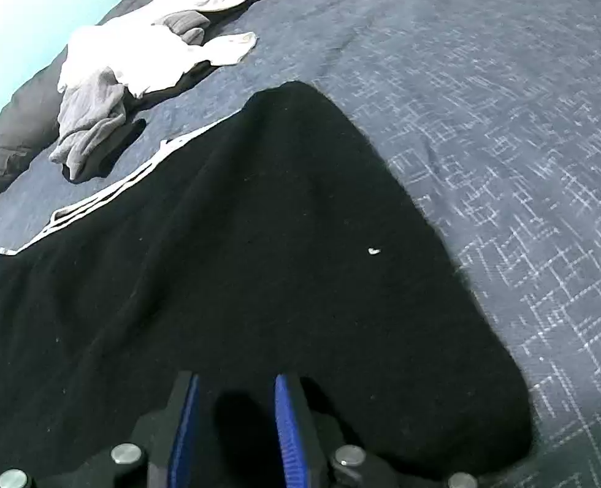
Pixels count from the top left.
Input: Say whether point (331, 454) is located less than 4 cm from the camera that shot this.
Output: no
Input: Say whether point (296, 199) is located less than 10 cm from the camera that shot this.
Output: no
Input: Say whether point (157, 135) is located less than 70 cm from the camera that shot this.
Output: yes
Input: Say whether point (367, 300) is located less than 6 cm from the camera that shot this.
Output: no
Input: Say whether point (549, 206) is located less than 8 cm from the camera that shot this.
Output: no
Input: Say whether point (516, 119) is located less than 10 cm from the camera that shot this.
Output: no
